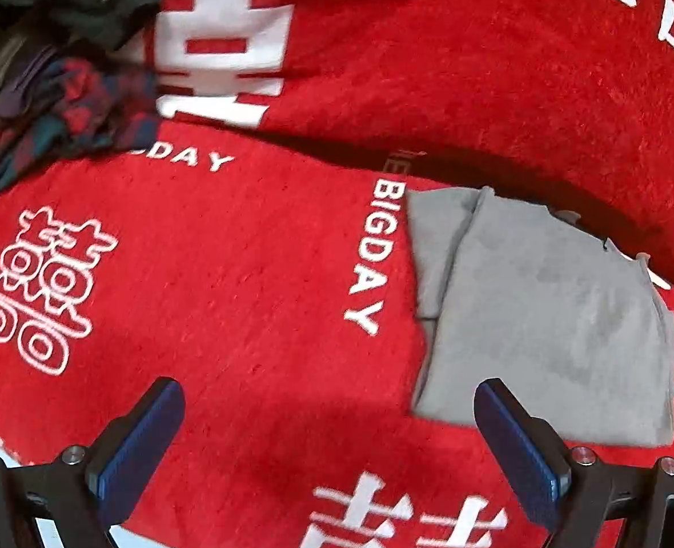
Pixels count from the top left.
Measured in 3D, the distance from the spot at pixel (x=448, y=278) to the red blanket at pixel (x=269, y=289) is 18.3cm.
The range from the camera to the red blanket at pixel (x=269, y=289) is 35.3cm.
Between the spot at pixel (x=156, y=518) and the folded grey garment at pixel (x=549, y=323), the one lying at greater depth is the folded grey garment at pixel (x=549, y=323).
